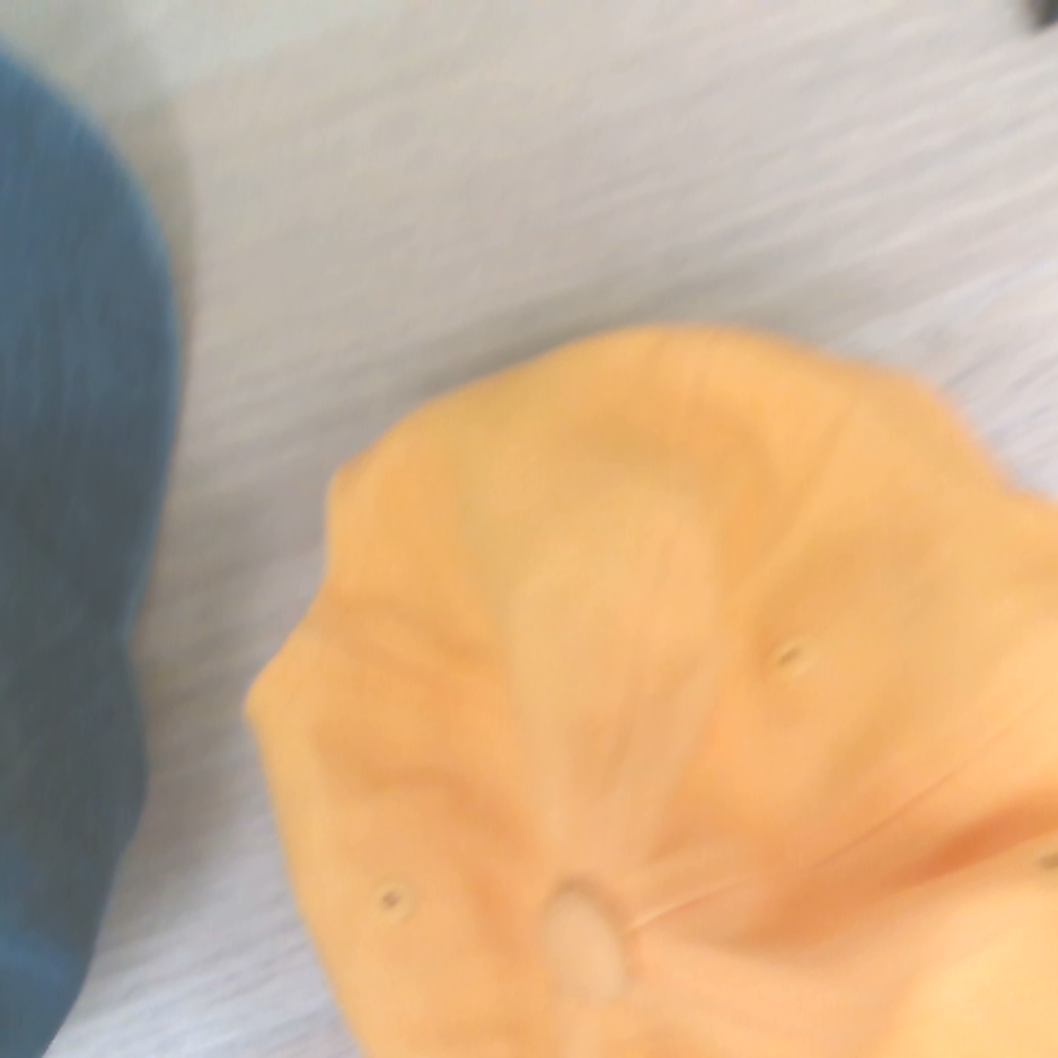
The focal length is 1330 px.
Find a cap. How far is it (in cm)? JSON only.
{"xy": [87, 329], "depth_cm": 26.9}
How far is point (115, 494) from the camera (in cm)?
27.1
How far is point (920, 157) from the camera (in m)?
0.281
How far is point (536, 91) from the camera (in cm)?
27.7
